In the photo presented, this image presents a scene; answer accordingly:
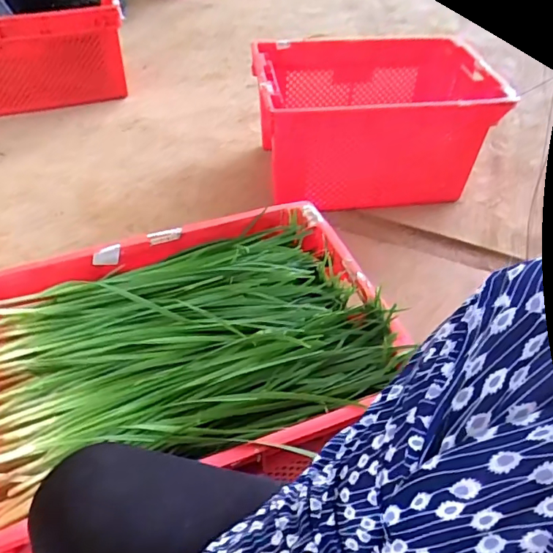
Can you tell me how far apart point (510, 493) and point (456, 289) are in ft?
3.30

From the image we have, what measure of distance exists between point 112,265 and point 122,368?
0.762ft

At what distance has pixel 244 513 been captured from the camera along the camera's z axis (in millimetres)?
446

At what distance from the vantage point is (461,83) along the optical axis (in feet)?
4.54

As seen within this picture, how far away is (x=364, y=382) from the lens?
662 mm

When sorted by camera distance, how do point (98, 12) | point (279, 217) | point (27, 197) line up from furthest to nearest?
point (98, 12), point (27, 197), point (279, 217)

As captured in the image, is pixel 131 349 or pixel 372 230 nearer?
pixel 131 349

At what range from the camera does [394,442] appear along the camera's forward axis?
0.954 feet

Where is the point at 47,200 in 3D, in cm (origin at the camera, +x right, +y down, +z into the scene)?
(-67.1, -22.5, 148.4)

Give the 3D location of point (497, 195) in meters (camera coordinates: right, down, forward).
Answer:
(0.618, -0.227, 1.417)

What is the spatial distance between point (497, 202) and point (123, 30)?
138.0 cm

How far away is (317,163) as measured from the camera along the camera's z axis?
127.0 cm

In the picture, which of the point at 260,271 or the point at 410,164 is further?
the point at 410,164

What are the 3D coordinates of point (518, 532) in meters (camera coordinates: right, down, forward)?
(0.100, 0.105, 0.208)

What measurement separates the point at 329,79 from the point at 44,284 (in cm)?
100.6

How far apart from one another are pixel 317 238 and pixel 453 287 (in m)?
0.48

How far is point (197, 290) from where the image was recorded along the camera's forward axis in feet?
2.49

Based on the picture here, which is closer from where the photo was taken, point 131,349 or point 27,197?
point 131,349

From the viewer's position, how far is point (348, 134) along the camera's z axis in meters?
1.19

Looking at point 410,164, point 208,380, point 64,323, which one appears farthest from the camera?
point 410,164

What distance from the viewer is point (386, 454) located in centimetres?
29.6

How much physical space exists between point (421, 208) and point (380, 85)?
0.43 metres

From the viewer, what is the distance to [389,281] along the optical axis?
4.016 ft
